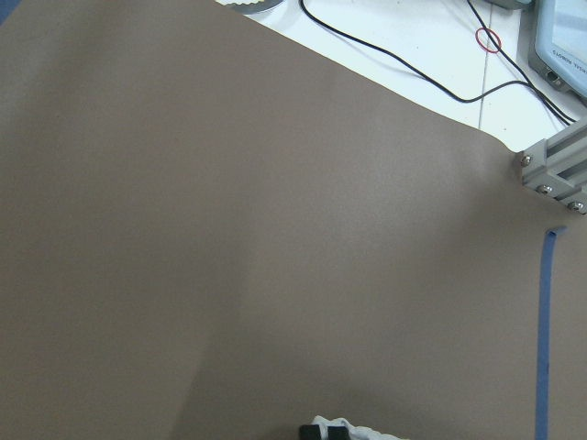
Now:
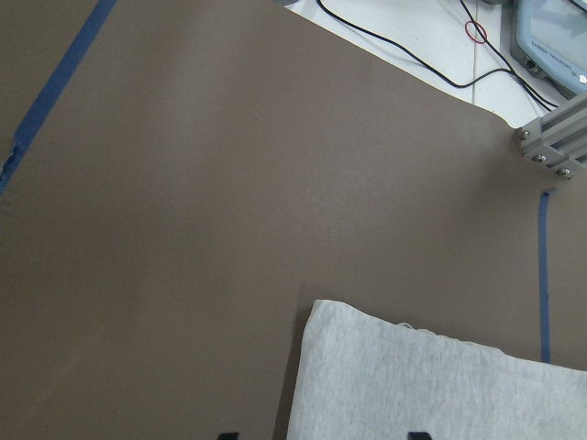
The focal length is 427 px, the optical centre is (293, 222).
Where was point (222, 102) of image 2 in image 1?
[133, 120]
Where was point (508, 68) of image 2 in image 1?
[525, 80]
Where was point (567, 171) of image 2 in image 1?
[580, 206]
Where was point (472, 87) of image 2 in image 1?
[480, 102]
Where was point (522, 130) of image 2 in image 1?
[523, 155]
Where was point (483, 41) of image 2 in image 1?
[497, 50]
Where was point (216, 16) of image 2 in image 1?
[142, 19]
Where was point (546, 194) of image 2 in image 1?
[552, 234]
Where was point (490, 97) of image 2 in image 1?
[500, 113]
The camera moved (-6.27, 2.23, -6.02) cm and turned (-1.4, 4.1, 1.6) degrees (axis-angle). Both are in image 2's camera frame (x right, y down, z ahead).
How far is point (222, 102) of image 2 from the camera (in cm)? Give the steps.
Match in image 1: (133, 120)
Lens distortion: small
Corrected for the turn = (133, 120) rotated by (1.4, -4.1, -1.6) degrees = (93, 111)
Disparity in x = 93 - 222 = -129 px
Pixels from centre = 93 - 293 = -200 px
Depth = (focal length × move right - pixels from centre × move ahead) / disparity = (427 × (-6.27) - (-200) × (-6.02)) / (-129) = (-2677.29 - 1204) / (-129) = -3881.29 / (-129) = 30.1 cm
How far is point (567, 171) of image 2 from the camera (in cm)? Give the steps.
Match in image 1: (580, 206)
Lens distortion: small
Corrected for the turn = (580, 206) rotated by (1.4, -4.1, -1.6) degrees = (537, 189)
Disparity in x = 537 - 567 = -30 px
Pixels from centre = 537 - 293 = 244 px
Depth = (focal length × move right - pixels from centre × move ahead) / disparity = (427 × (-6.27) - 244 × (-6.02)) / (-30) = (-2677.29 - (-1468.88)) / (-30) = -1208.41 / (-30) = 40.3 cm
